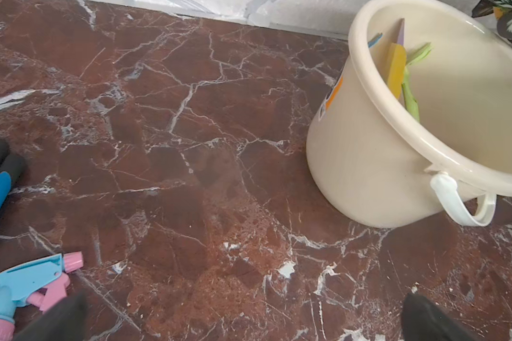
Prompt: What is the depth gap between the gripper fingertips and the pink nozzle seen at [72, 258], along the approach direction only in millimetres? No need to be exact.
Response: 147

Prompt: i need the depth for the spray bottle
[millimetres] No need to be exact.
Response: 267

Prompt: Along the approach direction, how far must the gripper still advance to reach the cream bucket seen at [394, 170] in millimetres? No need to be exact.
Response: 180

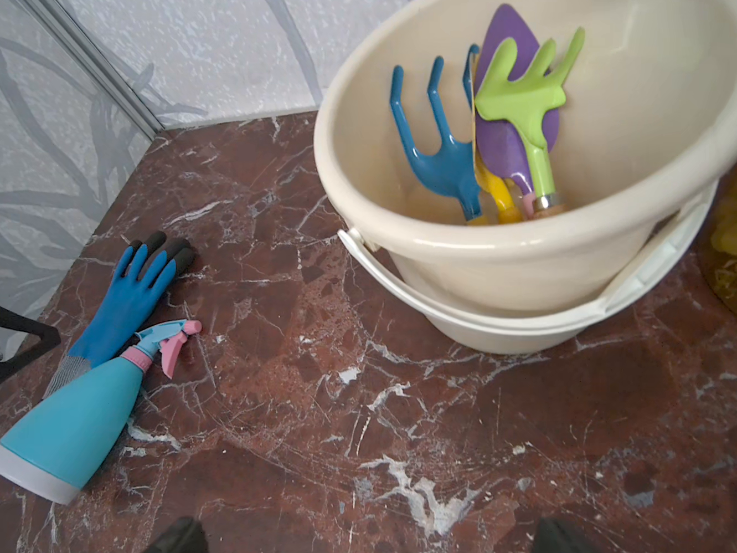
Prompt: What is the depth gap between the gripper fingertips and the bucket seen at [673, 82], along the approach direction only in millimetres? No need to be exact.
Response: 175

Prompt: i need the depth for the blue fork
[millimetres] No need to be exact.
Response: 283

